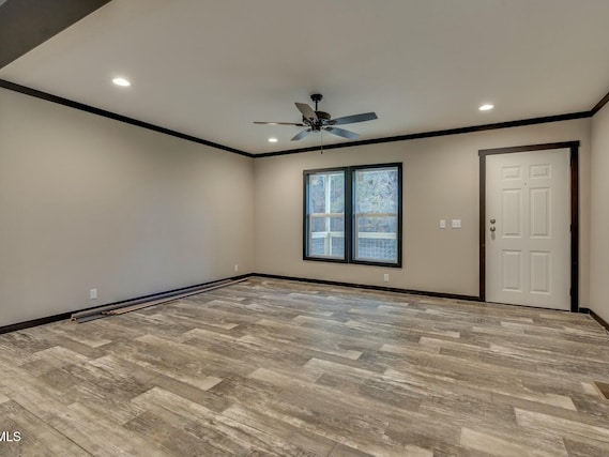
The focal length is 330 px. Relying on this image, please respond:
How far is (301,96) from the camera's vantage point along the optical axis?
3694mm

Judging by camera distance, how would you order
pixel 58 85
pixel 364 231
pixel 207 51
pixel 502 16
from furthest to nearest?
1. pixel 364 231
2. pixel 58 85
3. pixel 207 51
4. pixel 502 16

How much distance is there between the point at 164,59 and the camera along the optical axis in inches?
114

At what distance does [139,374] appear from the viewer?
2.54 metres

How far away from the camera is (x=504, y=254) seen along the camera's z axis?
4.64 m

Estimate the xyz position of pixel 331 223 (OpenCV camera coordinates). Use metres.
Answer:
(0.51, -0.10, 6.18)

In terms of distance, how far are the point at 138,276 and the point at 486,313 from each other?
478 cm

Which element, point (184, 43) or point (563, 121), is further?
point (563, 121)

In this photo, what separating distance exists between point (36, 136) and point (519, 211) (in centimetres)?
608

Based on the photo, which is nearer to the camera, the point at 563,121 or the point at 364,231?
the point at 563,121

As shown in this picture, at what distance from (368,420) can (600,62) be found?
3583 millimetres

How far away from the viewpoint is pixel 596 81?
326 cm

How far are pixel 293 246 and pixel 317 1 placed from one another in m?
4.71

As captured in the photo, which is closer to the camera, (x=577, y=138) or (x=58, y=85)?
(x=58, y=85)

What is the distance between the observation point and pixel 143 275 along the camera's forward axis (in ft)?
15.6

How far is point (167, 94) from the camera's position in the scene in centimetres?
370

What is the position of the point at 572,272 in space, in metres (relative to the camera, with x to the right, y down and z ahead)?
(3.52, 0.58, 4.25)

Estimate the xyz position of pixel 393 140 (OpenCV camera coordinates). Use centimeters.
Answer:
(148, -146, 539)

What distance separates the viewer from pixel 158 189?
497 centimetres

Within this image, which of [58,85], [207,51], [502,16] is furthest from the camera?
[58,85]

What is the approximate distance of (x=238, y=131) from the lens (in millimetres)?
5107

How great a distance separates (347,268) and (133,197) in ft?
11.9

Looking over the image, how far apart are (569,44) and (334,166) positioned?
12.3ft
